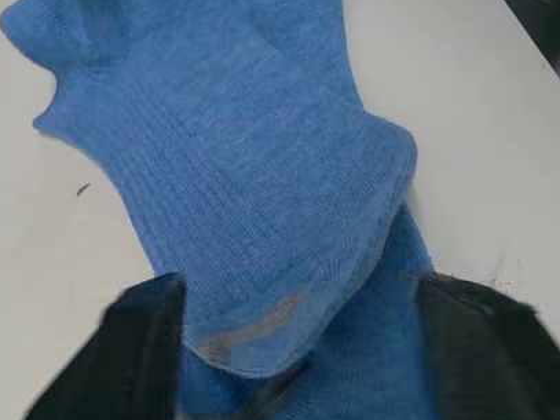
Prompt: What's the camera's distance to the surface at column 315, row 139?
Response: 15.6 cm.

Prompt: What's the camera's distance to the surface at column 336, row 120?
Response: 15.8 cm.

Prompt: What's the camera's distance to the surface at column 381, row 350?
Response: 11.1 cm.

Prompt: What's the camera's distance to the surface at column 169, row 157?
Response: 17.8 cm.

